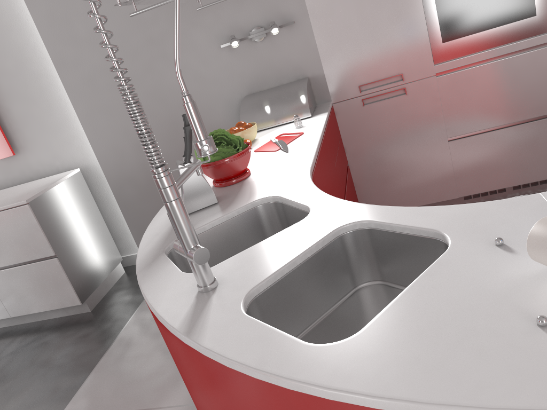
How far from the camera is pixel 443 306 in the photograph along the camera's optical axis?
2.62ft

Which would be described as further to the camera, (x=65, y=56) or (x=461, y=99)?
(x=65, y=56)

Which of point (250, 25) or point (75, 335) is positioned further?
point (75, 335)

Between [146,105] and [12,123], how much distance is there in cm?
121

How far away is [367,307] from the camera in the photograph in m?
1.17

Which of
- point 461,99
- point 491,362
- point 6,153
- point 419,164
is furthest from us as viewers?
point 6,153

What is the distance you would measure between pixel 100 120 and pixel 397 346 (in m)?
2.86

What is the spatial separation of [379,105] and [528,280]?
213cm

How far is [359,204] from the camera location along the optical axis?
1299mm

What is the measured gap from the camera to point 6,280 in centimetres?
322

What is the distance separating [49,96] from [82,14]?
0.76m

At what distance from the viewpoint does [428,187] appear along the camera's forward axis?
2.94 metres

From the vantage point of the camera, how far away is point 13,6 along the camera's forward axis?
3149 millimetres

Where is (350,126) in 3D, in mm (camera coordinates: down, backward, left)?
(-474, -2869, -467)

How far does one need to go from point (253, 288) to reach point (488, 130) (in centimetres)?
222

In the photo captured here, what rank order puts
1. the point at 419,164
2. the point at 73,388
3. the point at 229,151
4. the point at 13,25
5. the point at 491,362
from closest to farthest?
the point at 491,362
the point at 229,151
the point at 73,388
the point at 419,164
the point at 13,25

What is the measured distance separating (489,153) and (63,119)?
2.88 meters

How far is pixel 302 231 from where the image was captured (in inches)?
49.2

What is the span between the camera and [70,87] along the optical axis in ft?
10.1

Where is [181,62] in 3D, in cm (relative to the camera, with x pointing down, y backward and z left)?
(-87, -289, 56)

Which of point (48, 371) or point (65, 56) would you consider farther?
point (65, 56)

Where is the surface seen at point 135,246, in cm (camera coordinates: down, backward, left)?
(33, -376, 110)

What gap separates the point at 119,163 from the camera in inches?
128
